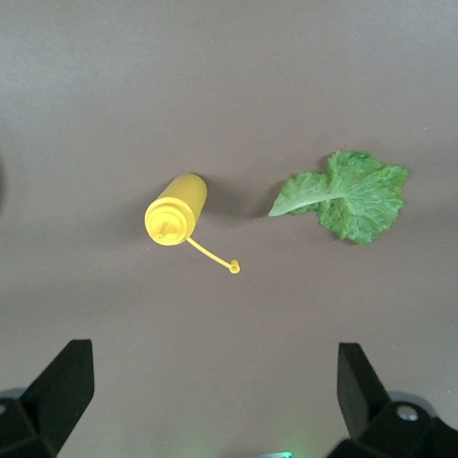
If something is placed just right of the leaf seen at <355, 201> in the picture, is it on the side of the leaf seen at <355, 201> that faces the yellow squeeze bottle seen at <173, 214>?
no
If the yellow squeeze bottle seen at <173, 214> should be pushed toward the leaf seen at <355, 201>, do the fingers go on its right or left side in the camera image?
left
